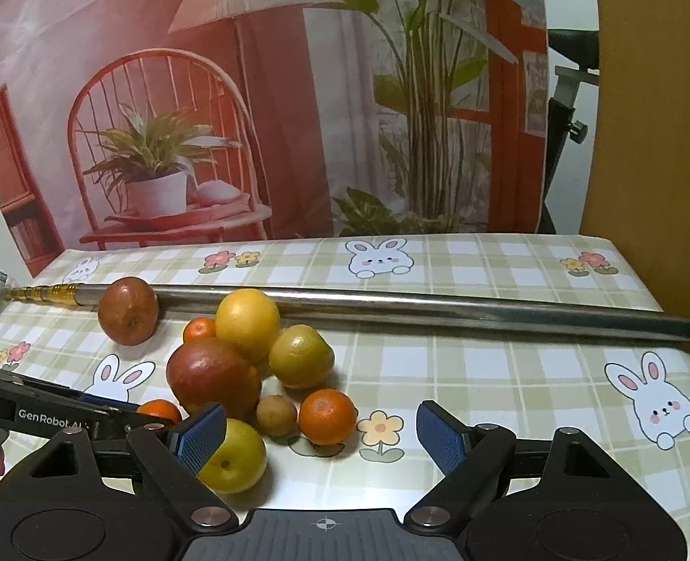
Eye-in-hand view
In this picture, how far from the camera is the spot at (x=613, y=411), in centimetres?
21.6 centimetres
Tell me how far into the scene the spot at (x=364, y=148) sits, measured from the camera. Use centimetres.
60.5 centimetres
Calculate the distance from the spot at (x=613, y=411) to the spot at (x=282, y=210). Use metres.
0.604 metres
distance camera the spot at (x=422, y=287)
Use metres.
0.369 metres
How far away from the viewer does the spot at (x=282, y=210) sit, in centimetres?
67.9 centimetres
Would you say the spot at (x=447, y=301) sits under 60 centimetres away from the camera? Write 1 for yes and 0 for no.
1
